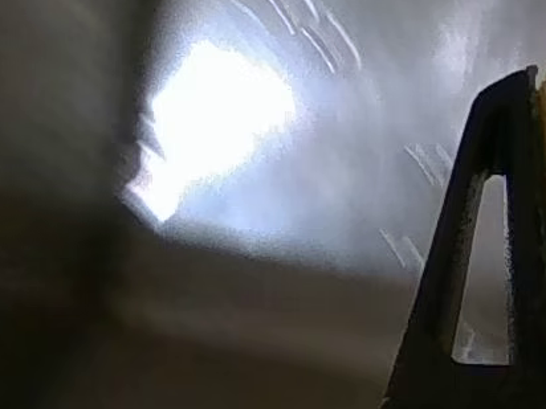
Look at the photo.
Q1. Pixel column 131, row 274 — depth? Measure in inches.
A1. 17.8

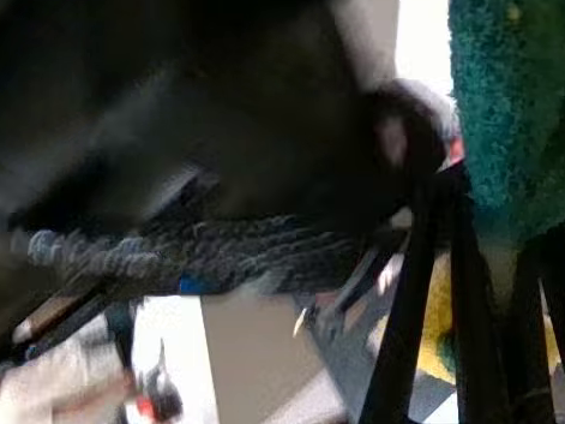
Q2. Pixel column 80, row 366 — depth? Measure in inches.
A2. 125.1

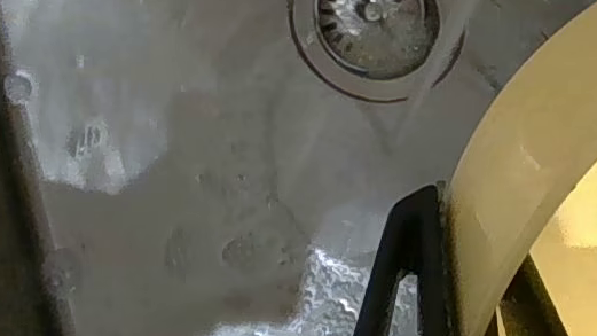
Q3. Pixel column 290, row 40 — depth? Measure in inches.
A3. 19.7

